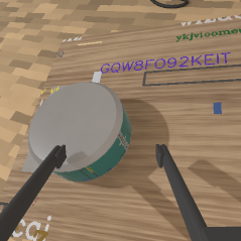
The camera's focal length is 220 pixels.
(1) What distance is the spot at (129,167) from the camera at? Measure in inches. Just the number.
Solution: 7.2
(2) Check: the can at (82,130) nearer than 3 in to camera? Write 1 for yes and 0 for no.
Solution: 0
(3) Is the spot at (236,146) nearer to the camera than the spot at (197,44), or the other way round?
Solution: spot at (236,146)
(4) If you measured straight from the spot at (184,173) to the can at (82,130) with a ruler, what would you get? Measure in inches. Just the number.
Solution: 3.4
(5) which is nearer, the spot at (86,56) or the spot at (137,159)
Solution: spot at (137,159)
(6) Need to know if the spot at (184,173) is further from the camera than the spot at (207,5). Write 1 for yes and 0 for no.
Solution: 0
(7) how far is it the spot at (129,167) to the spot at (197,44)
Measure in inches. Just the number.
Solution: 5.7
